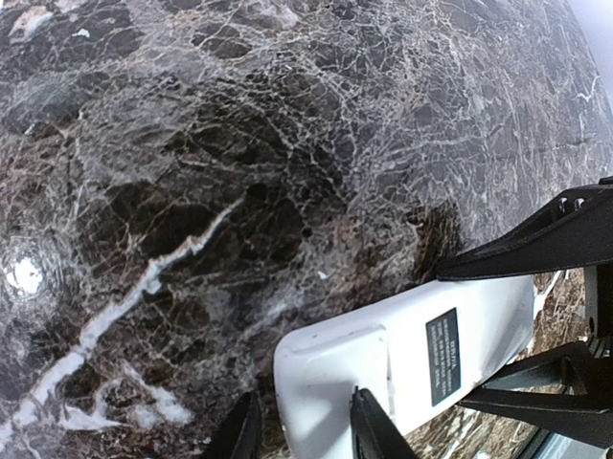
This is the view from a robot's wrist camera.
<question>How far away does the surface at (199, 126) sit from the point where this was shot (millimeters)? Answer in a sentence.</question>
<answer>I'd say 93 millimetres.</answer>
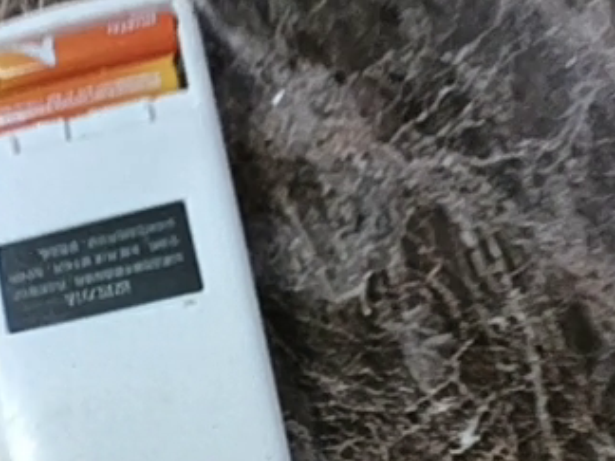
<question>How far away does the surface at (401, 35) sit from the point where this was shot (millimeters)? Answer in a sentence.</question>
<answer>I'd say 145 millimetres.</answer>
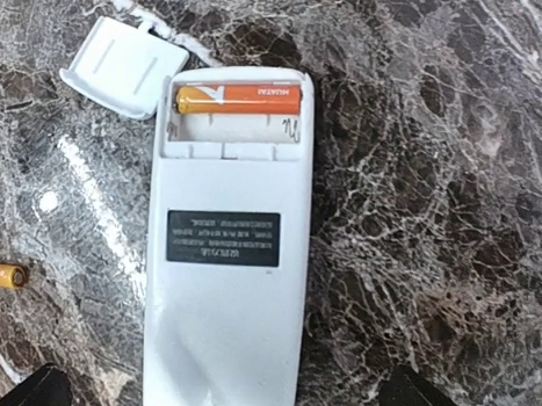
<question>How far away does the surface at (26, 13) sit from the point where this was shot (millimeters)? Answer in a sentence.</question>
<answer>I'd say 159 millimetres.</answer>
